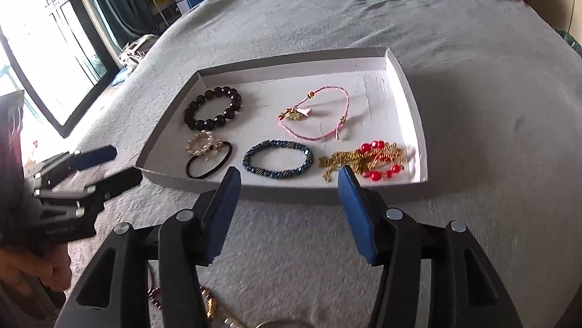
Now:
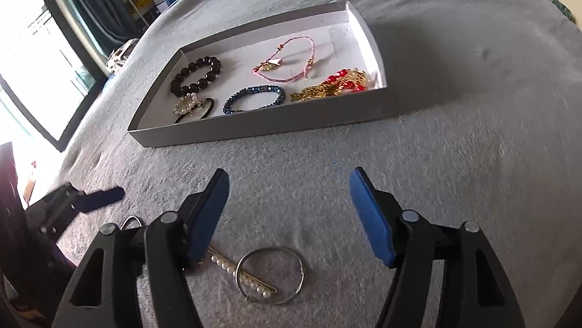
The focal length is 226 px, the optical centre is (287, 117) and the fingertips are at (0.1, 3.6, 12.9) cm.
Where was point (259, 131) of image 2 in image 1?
[283, 201]
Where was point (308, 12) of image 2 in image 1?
[343, 54]
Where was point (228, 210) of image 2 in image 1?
[245, 278]
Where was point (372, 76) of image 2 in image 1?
[408, 149]
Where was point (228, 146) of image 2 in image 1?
[247, 208]
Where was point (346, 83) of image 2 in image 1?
[382, 157]
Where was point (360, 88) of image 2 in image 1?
[397, 169]
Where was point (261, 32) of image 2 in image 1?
[289, 66]
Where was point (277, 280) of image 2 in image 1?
out of view
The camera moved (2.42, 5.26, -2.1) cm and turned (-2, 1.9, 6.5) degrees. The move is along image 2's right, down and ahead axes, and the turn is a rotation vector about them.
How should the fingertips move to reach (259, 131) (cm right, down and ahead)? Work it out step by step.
In image 1: (283, 201)
Lens distortion: small
Corrected for the turn = (283, 201) rotated by (2, -1.9, -6.5) degrees = (285, 193)
Parallax in y = 193 - 131 = 62 px
Pixels from centre = 193 - 117 = 76 px
Depth = (focal length * move down - pixels from centre * move ahead) / parallax = (226 * 5.26 - 76 * (-2.1)) / 62 = (1188.76 - (-159.6)) / 62 = 1348.36 / 62 = 21.7 cm
Right of the camera = (x - centre x) * depth / focal length = (259 - 287) * 21.7 / 226 = -2.7 cm
Down from the camera = (y - centre y) * depth / focal length = (131 - 117) * 21.7 / 226 = 1.3 cm
Offset = (right, down, depth) - fingertips = (-2.7, 1.3, 21.7) - (0.1, 3.6, 12.9) = (-2.8, -2.3, 8.8) cm
Is that point where the fingertips would close? no
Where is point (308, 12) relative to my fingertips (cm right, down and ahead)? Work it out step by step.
In image 1: (343, 54)
Lens distortion: too large to triangulate
Depth by eye: about 30.5 cm
Right of the camera: about 3.2 cm
Down from the camera: about -15.3 cm
Offset = (right, down, depth) - fingertips = (3.2, -15.3, 30.5) - (0.1, 3.6, 12.9) = (3.1, -18.9, 17.6) cm
Is that point where the fingertips would close? no
